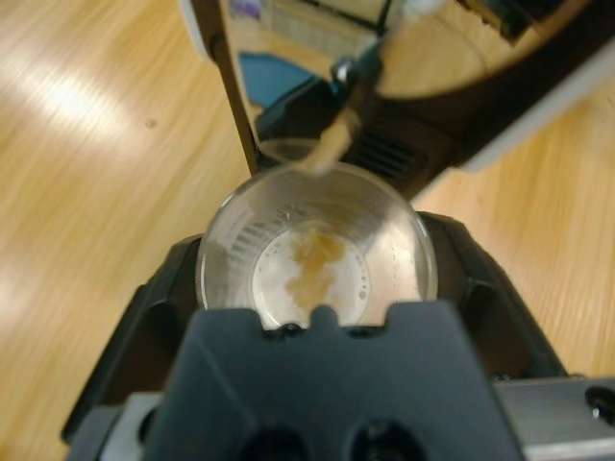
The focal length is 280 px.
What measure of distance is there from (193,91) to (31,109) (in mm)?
119

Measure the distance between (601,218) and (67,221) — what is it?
0.401 meters

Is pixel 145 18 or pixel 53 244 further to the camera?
pixel 145 18

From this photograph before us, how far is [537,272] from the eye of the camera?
21.3 cm

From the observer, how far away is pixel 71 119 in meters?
0.204

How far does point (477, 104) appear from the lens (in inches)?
2.70

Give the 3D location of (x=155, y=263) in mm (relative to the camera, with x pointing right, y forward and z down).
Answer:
(-104, 187, 10)

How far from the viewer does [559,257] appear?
0.217 meters

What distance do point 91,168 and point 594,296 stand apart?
1.247 feet

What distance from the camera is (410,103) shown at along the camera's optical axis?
72mm

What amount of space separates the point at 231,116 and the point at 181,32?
8.9 centimetres

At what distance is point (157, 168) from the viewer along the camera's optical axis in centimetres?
20.2

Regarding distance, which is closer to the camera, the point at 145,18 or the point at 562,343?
the point at 562,343

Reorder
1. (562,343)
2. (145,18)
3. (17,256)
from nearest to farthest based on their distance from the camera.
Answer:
(17,256) → (562,343) → (145,18)

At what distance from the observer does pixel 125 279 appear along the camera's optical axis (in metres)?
0.183

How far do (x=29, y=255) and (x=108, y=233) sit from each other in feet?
0.165

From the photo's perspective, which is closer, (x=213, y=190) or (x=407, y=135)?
(x=407, y=135)

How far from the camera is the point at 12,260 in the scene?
179 mm

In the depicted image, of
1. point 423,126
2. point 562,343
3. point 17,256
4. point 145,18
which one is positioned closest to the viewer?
point 423,126

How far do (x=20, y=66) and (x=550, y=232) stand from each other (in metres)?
0.433

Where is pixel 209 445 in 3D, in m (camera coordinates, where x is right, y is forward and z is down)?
(-0.015, 0.040, 0.028)

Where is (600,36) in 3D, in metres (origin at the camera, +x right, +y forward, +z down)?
(0.048, 0.045, -0.036)

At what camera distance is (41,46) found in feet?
0.706
